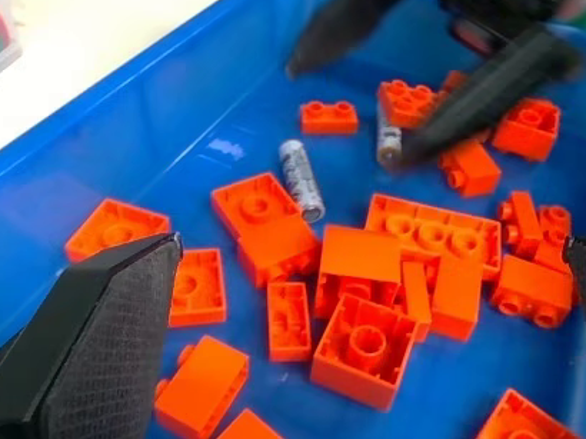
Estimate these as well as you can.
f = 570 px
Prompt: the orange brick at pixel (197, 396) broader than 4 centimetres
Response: nope

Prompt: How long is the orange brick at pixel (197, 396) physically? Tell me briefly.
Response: close to 3.3 centimetres

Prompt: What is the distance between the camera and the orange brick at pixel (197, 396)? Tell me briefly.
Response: Maybe 18.7 centimetres.

